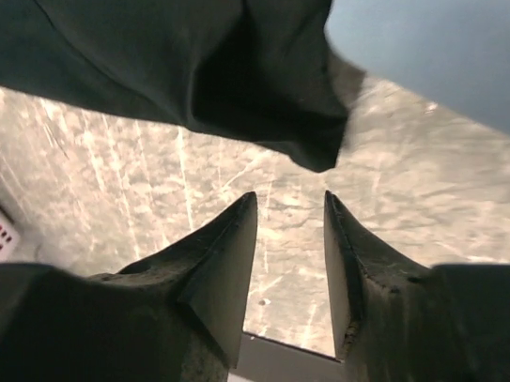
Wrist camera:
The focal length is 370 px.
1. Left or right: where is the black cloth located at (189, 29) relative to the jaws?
left
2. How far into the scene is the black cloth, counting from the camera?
roughly 8.1 inches
